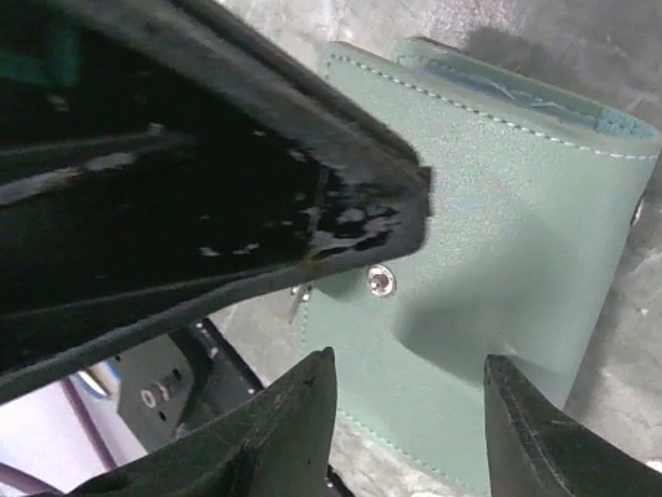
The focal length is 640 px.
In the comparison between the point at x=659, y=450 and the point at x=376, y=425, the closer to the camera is the point at x=659, y=450.
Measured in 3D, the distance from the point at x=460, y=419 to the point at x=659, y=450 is 5 centimetres.
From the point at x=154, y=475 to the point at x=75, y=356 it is 2 centimetres.
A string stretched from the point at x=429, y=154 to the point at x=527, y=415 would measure 6 centimetres.
